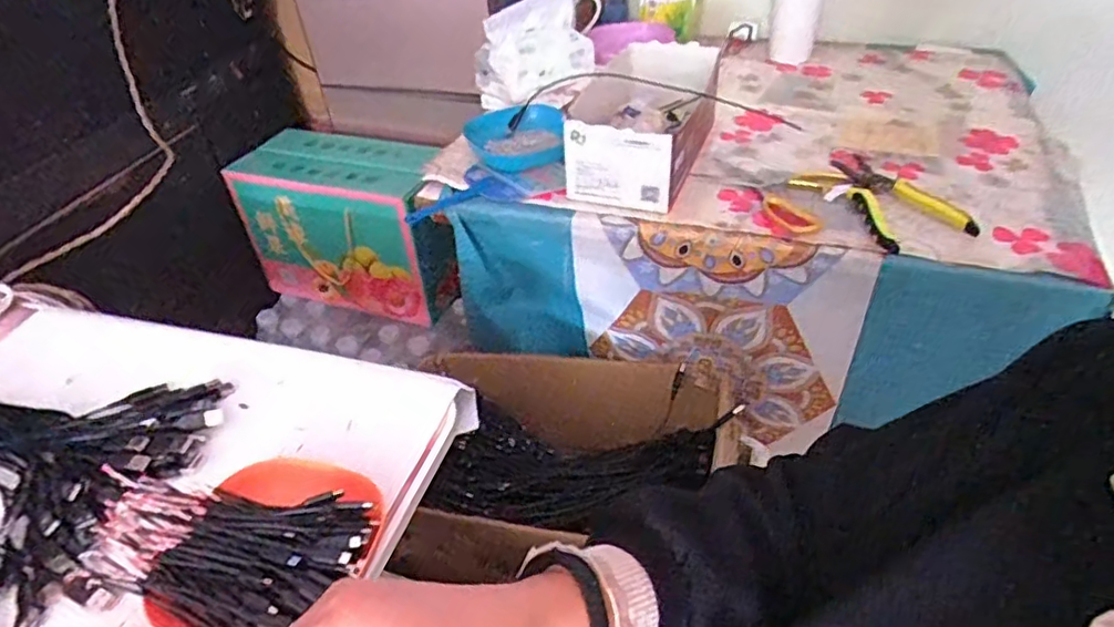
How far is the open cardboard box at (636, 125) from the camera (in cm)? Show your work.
Opposite edges: (649, 42), (649, 213)
Real span ≈ 21.0 cm
Span in the image = 213 - 42 = 171 px
Focal length ≈ 670 px
Depth = focal length * real span / span in the image = 670 * 21.0 / 171 = 82.3 cm
